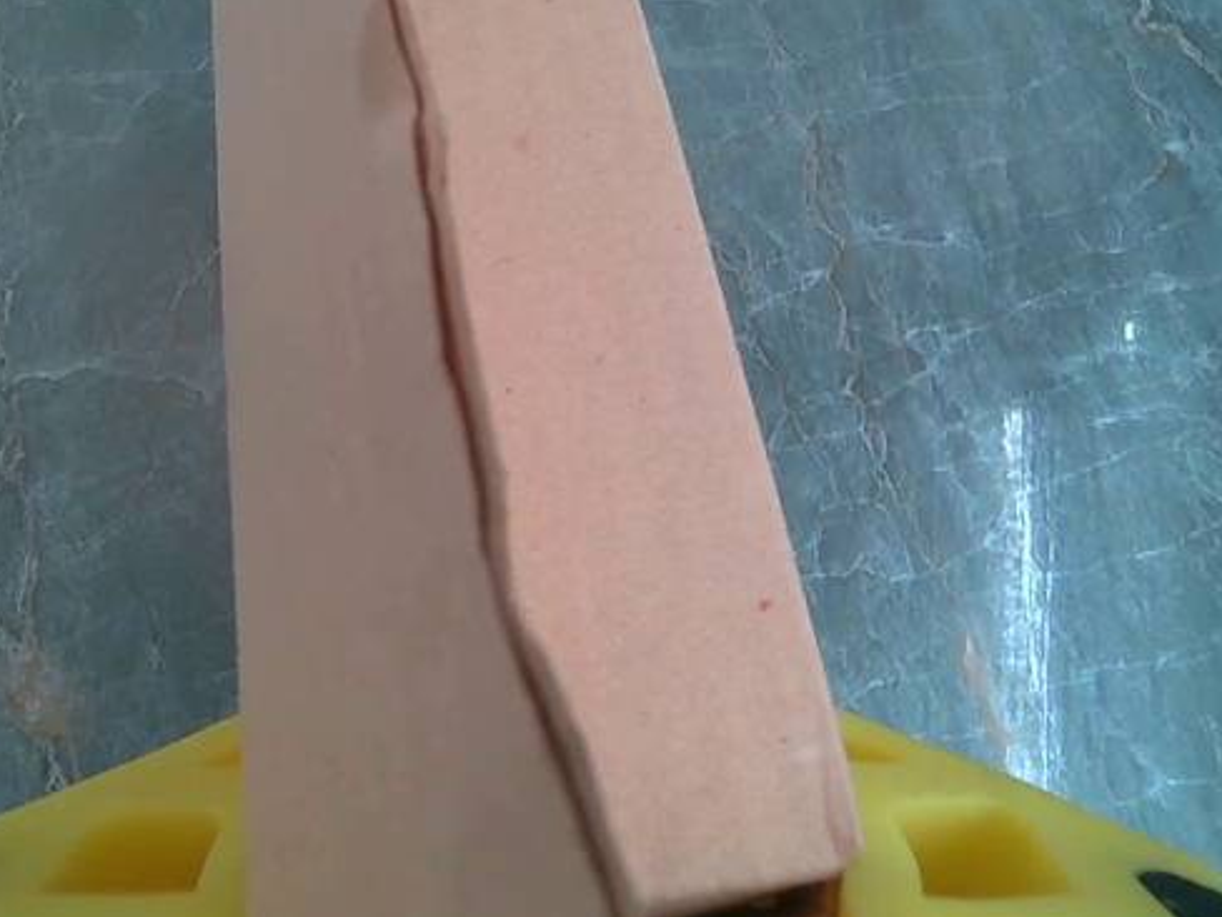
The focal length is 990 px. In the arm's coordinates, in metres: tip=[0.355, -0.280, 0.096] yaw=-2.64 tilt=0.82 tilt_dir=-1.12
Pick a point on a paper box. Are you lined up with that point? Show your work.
Paper box: pixel (499, 419)
Going straight down, the gripper lands at: (546, 757)
Gap right in the image ≈ -0.004 m
Gap up in the image ≈ 0.019 m
Image right, in the arm's axes = (cos(yaw), sin(yaw)) = (cos(-2.64), sin(-2.64)) = (-0.877, -0.481)
Image up, in the arm's axes = (-sin(yaw), cos(yaw)) = (0.481, -0.877)
Move = gap right × image right + gap up × image up = -0.004 × (-0.877, -0.481) + 0.019 × (0.481, -0.877) = (0.013, -0.015) m
New position = tip + move = (0.355, -0.280) + (0.013, -0.015) = (0.368, -0.295) m
Length of the move = √(0.013² + (-0.015)²) = 0.01985 m
Lined up (within 0.02 m)? 0.01985 < 0.02, so yes
